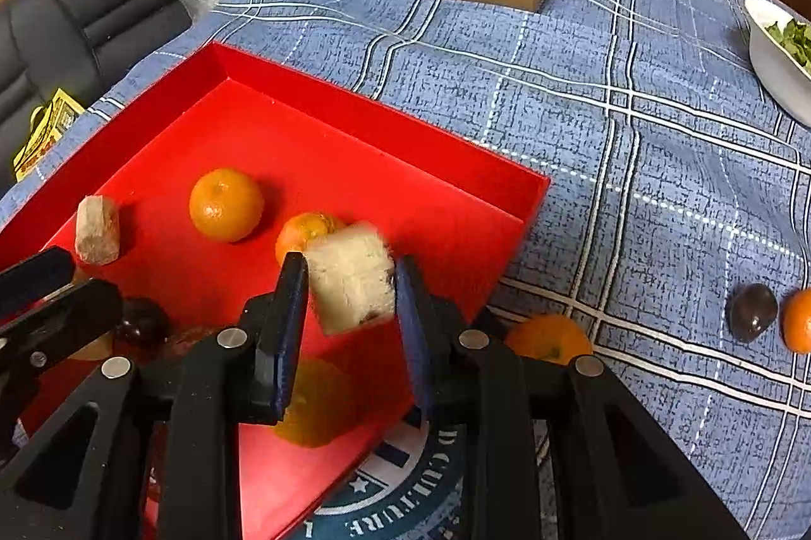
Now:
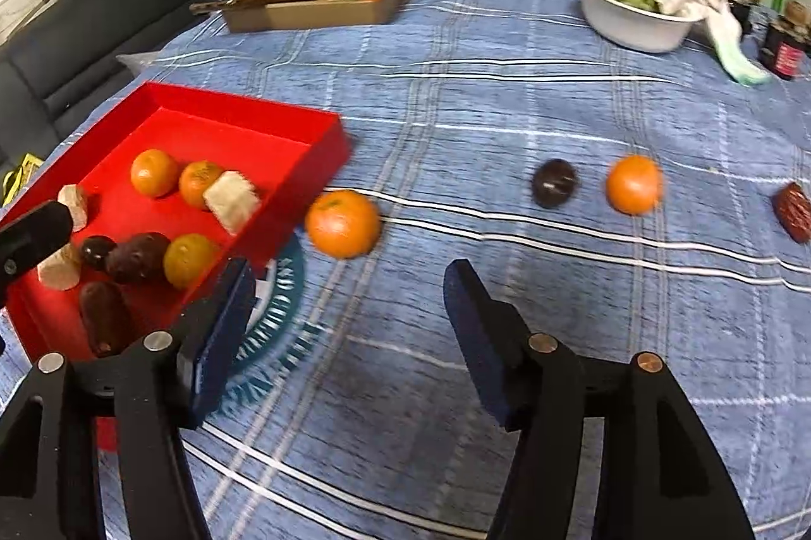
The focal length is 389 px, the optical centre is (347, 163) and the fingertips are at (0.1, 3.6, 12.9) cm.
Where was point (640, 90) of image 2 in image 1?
out of view
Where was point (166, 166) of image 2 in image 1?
[246, 198]
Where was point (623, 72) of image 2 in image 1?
[802, 160]
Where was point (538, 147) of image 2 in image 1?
[733, 250]
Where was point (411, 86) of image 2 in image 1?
[607, 129]
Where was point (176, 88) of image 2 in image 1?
[255, 60]
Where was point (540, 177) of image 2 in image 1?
[747, 305]
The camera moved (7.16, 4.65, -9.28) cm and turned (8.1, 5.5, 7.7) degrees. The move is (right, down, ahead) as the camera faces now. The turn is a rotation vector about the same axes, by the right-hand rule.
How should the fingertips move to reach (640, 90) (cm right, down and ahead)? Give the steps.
Same point in image 1: out of view, so can't triangulate
Depth ≈ 22.0 cm
Right of the camera ≈ 21.3 cm
Down from the camera ≈ -5.3 cm
From the fingertips = (right, down, depth) - fingertips = (21.3, -5.3, 22.0) - (0.1, 3.6, 12.9) = (21.2, -8.9, 9.1) cm
Between the fingers? no
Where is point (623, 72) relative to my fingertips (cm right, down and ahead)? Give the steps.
Same point in image 1: (802, 160)
Lens distortion: too large to triangulate
Depth ≈ 23.1 cm
Right of the camera ≈ 20.6 cm
Down from the camera ≈ -6.8 cm
From the fingertips = (right, down, depth) - fingertips = (20.6, -6.8, 23.1) - (0.1, 3.6, 12.9) = (20.5, -10.4, 10.2) cm
Between the fingers? no
